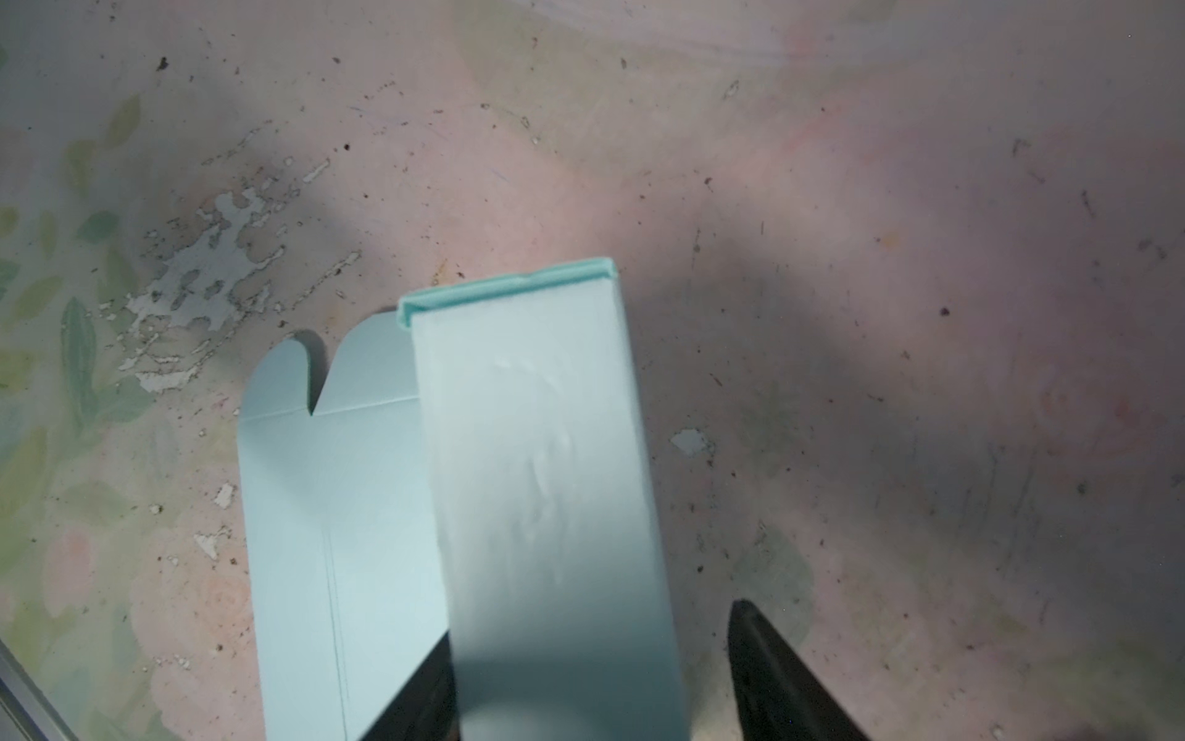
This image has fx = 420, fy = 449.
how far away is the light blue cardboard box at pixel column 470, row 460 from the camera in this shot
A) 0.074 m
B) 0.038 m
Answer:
A) 0.074 m
